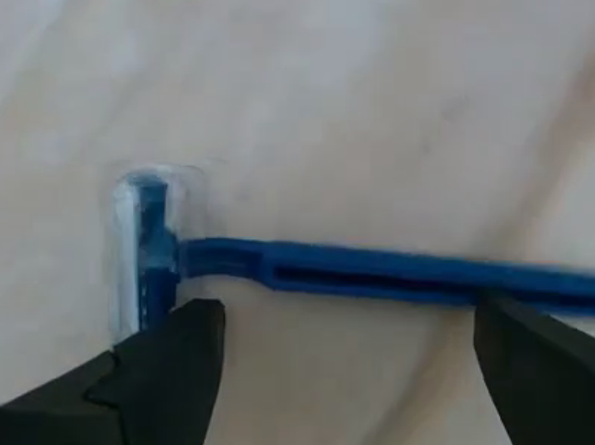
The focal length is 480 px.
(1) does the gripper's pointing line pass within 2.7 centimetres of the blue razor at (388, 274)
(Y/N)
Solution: Y
